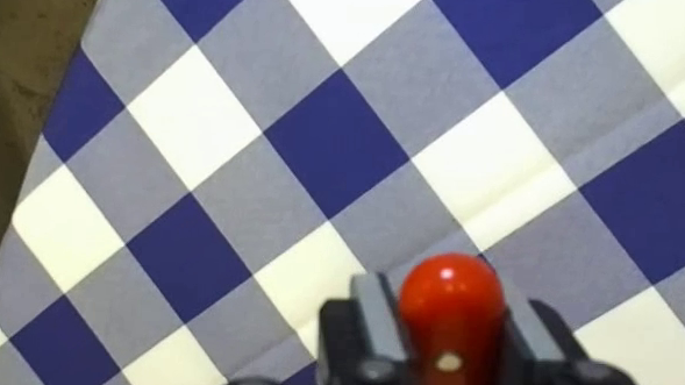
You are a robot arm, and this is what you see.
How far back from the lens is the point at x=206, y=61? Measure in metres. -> That's 0.342 m.
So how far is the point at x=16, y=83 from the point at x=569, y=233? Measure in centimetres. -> It's about 126.7 cm.
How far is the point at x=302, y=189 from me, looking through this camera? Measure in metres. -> Roughly 0.339 m.
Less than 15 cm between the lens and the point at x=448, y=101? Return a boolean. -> false
